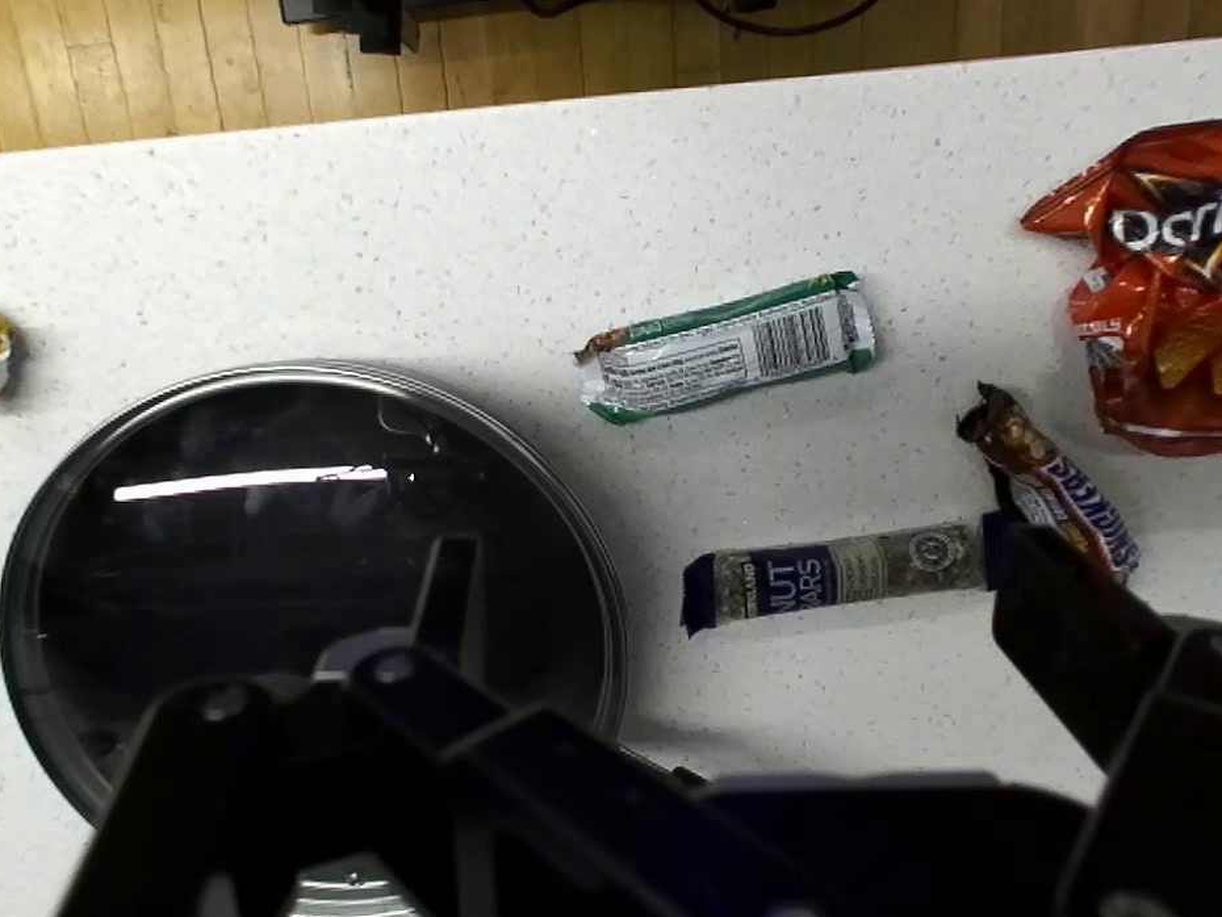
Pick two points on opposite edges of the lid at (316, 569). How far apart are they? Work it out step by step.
True size ≈ 26.4 cm
Endpoints: (1, 623), (590, 524)
Size in pixels = √((590 − 1)² + (623 − 524)²) = 597 px
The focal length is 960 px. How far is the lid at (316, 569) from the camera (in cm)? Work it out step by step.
Depth = focal length × true size / size in pixels = 960 × 26.4 / 597 = 42.5 cm
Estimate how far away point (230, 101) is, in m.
1.219
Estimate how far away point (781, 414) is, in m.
0.460
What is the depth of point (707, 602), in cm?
47.4
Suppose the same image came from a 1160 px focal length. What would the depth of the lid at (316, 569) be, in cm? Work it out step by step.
Depth = focal length × true size / size in pixels = 1160 × 26.4 / 597 = 51.3 cm
